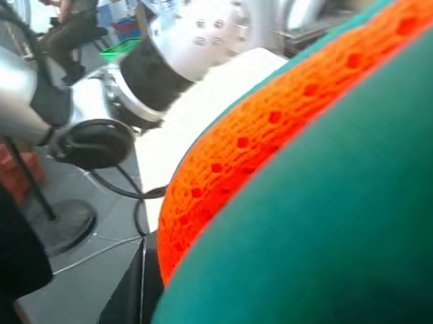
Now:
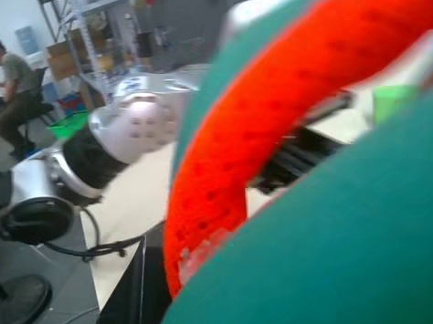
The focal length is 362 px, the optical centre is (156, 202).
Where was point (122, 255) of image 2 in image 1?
hidden
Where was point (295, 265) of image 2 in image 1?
on the gripper
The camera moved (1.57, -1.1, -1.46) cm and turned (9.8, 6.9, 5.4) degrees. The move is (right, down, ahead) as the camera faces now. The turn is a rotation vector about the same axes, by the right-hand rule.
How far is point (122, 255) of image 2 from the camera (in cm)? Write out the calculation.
Match in image 1: hidden, so can't triangulate
Depth by eye ≈ 38.7 cm
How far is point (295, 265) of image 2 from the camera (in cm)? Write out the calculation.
Match in image 1: it moves with the camera, so can't triangulate
Depth by eye ≈ 5.2 cm
